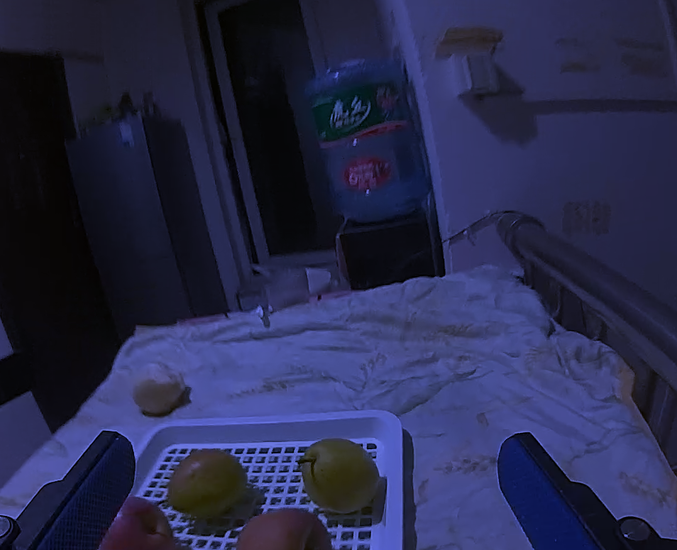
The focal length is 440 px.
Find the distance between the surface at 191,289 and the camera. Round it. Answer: 223 centimeters
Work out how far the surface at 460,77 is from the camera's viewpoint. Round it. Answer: 79 centimeters
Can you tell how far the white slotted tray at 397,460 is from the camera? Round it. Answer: 39 centimeters
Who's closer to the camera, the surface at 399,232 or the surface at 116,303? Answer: The surface at 399,232
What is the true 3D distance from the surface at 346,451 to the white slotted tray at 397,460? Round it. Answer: 7 centimeters
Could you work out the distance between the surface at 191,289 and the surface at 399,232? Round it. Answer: 152 centimeters
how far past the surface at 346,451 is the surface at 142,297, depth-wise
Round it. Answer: 180 centimeters
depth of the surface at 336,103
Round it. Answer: 96 centimeters
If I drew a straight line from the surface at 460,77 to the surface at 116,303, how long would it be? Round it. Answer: 209 centimeters
